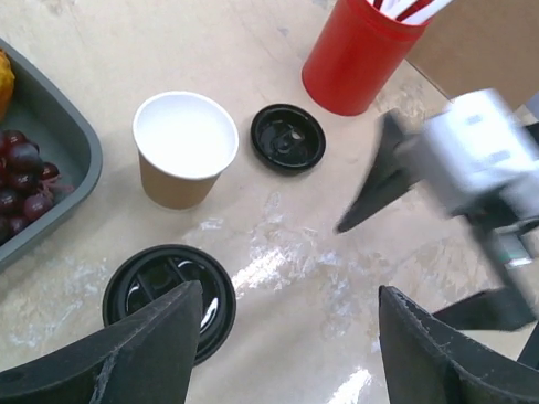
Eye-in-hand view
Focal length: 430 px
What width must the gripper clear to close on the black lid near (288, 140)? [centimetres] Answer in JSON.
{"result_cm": 8.9}
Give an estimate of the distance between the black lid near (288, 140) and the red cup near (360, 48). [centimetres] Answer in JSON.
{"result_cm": 13.2}
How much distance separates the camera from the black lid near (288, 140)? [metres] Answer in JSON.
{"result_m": 0.512}
